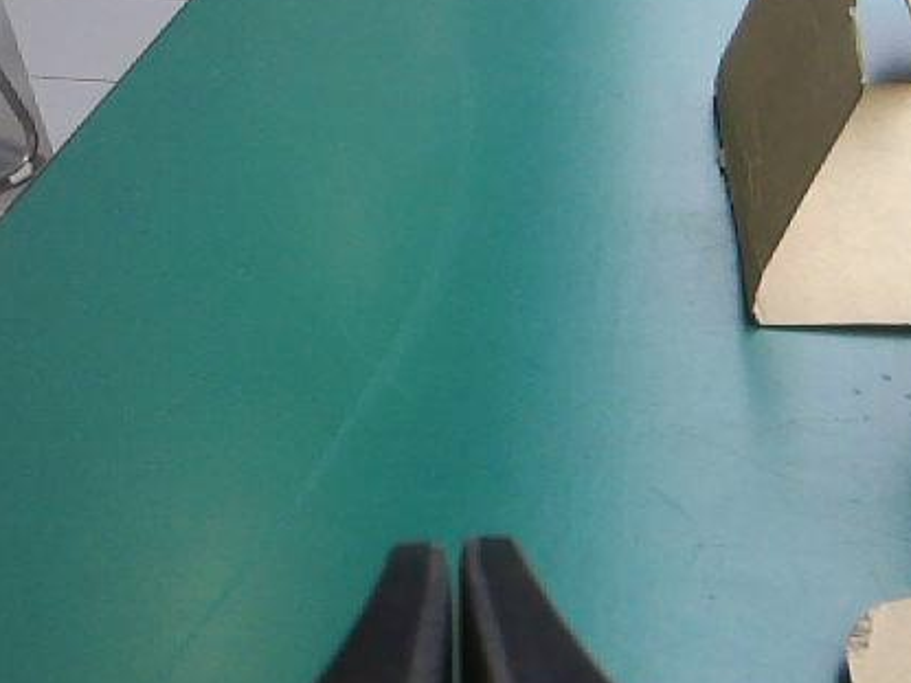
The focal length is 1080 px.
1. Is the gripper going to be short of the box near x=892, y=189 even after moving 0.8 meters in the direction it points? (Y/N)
N
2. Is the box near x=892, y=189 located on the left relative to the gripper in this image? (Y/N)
N
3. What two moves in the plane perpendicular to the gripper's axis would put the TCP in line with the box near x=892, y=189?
0.194 meters right / 0.036 meters down
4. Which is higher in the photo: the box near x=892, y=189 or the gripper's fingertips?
the box near x=892, y=189
